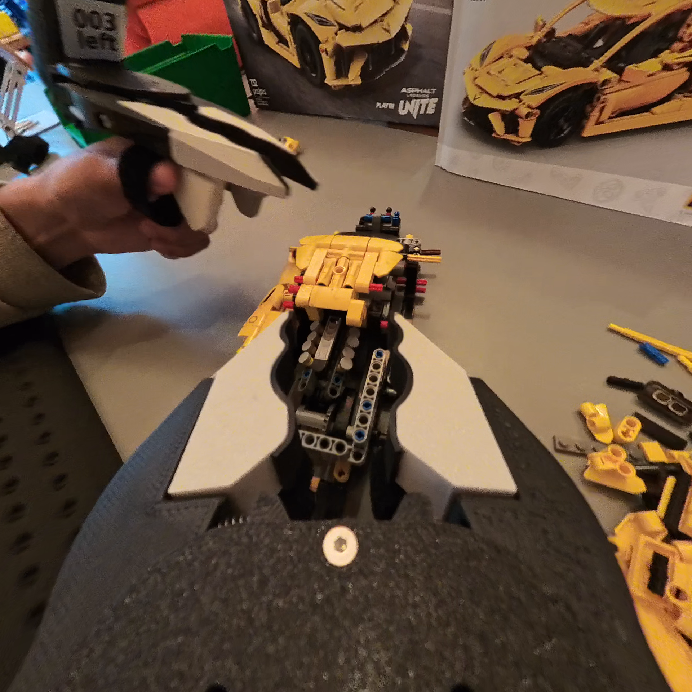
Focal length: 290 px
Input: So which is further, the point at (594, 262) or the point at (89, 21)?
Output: The point at (594, 262)
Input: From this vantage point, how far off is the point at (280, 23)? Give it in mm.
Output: 420 millimeters
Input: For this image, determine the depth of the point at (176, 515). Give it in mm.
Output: 58 millimeters
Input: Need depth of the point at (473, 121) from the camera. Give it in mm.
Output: 287 millimeters
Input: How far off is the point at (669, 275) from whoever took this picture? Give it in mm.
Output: 213 millimeters
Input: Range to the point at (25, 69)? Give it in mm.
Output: 688 millimeters
